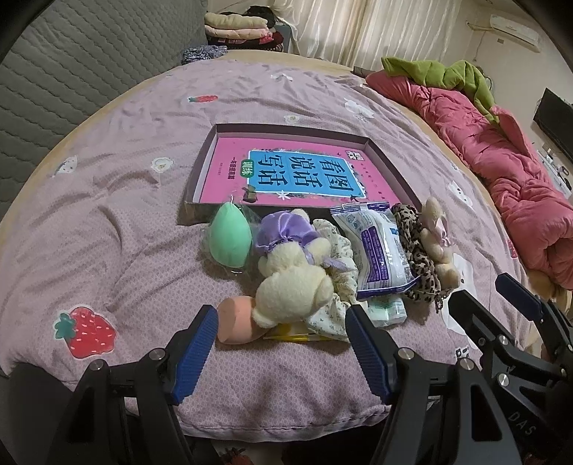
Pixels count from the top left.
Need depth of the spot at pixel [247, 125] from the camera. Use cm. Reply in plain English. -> From where the picture was taken, the spot at pixel [247, 125] is about 37.5 centimeters away.
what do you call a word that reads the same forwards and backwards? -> it's called a palindrome, like 'level'.
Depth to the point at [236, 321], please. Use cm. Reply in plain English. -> Measured from the camera, the point at [236, 321] is 15.8 centimeters away.
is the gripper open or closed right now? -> it's open
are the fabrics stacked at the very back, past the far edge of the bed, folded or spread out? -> they're folded and piled up in a stack.
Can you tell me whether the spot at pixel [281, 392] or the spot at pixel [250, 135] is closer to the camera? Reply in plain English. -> Checking the spot at pixel [281, 392] against the spot at pixel [250, 135], the one with less depth is the spot at pixel [281, 392].
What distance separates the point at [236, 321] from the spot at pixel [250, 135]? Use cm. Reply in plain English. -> The vector from the point at [236, 321] to the spot at pixel [250, 135] has a length of 33.5 centimeters.
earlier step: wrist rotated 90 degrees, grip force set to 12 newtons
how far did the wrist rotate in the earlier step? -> 90 degrees
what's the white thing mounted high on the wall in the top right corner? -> an air conditioner
